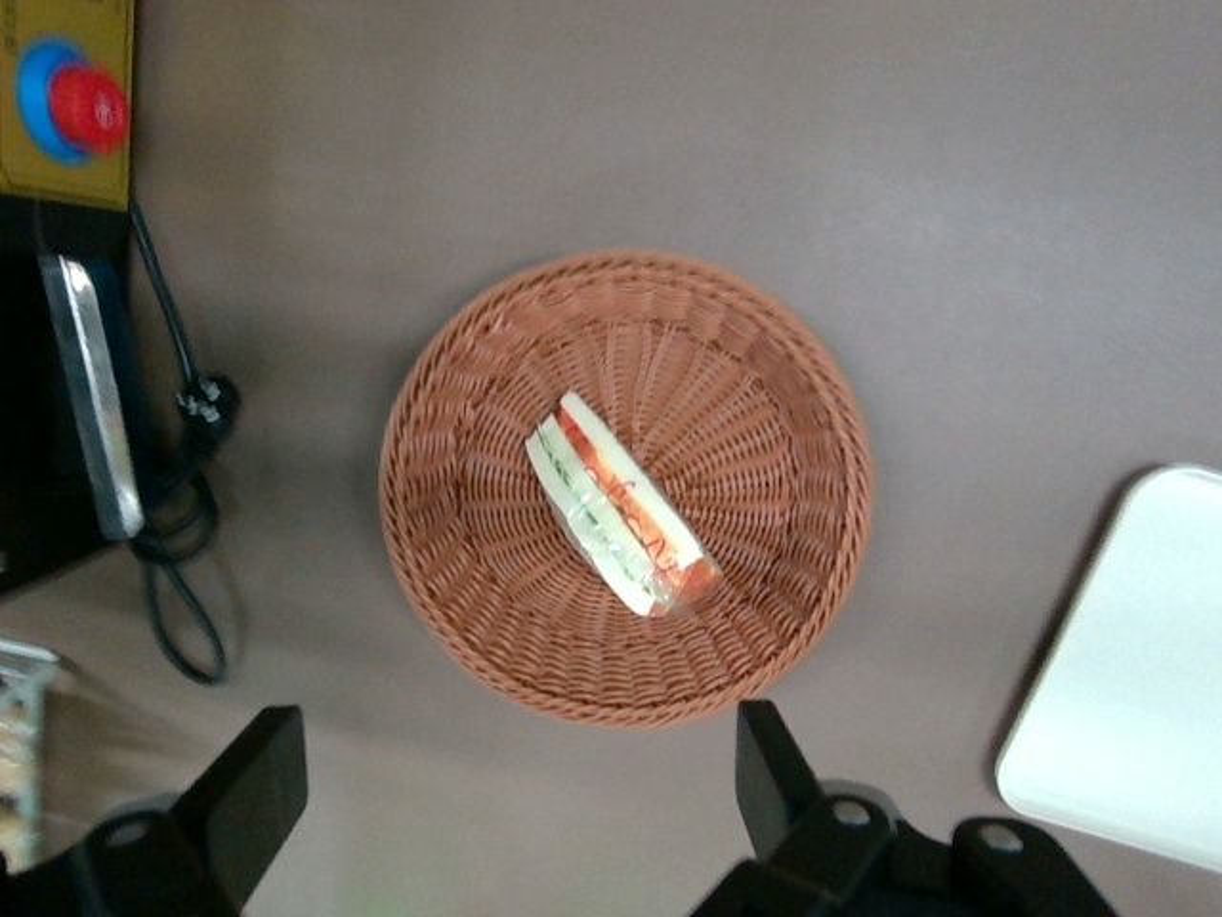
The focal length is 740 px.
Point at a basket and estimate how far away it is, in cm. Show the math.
Position in the image: (459, 574)
Endpoints: (379, 490), (869, 490)
Span in pixels = 869 - 379 = 490 px
True span ≈ 29.1 cm
Distance = focal length · true span / span in pixels = 740 · 29.1 / 490 = 43.9 cm
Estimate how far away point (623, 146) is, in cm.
44.5
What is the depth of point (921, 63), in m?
0.425
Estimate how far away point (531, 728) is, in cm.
54.4
